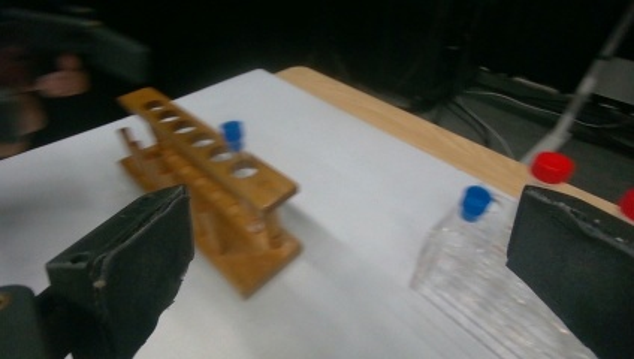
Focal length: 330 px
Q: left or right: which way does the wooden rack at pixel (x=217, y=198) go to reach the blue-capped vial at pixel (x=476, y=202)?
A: Right.
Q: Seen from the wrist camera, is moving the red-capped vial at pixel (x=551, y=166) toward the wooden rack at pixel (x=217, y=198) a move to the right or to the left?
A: Left.
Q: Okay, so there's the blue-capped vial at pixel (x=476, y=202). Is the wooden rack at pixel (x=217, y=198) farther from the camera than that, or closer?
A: Farther.
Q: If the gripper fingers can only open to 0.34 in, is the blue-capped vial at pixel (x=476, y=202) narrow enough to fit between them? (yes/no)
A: No.
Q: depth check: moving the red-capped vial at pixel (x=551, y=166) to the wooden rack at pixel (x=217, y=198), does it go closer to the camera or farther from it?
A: Farther.
